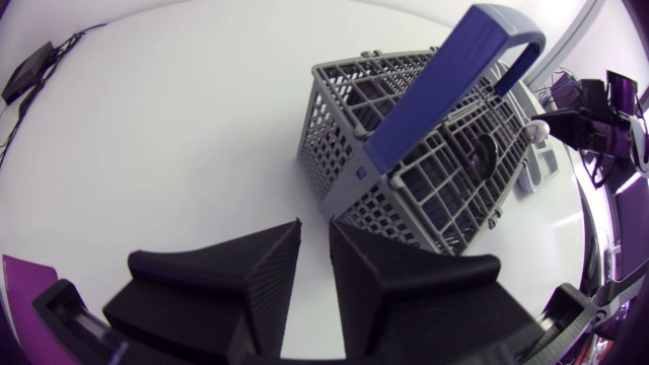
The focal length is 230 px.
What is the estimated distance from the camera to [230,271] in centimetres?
4.2

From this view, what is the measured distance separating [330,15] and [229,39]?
0.22 m

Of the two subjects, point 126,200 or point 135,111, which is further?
point 135,111

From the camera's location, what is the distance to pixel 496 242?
0.24 m

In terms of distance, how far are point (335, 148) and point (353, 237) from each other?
103mm

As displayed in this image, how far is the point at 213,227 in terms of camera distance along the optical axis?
19.4 centimetres

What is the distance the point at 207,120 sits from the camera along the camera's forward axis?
0.24m

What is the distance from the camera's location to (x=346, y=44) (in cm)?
36.6

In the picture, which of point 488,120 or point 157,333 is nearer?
point 157,333

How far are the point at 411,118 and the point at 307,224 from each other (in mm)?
152

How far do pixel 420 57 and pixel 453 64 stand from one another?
139mm

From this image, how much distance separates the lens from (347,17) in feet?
1.39

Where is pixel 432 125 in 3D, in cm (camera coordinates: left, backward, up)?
(-4.8, -8.5, 1.7)

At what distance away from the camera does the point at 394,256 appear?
5.5cm

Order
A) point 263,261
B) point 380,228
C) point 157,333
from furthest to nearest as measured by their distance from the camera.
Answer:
point 380,228 > point 263,261 > point 157,333

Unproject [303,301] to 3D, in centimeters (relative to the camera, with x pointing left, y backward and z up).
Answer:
(1.0, -18.0, -12.2)

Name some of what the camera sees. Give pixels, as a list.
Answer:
- basket [426, 173]

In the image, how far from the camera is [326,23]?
0.39m
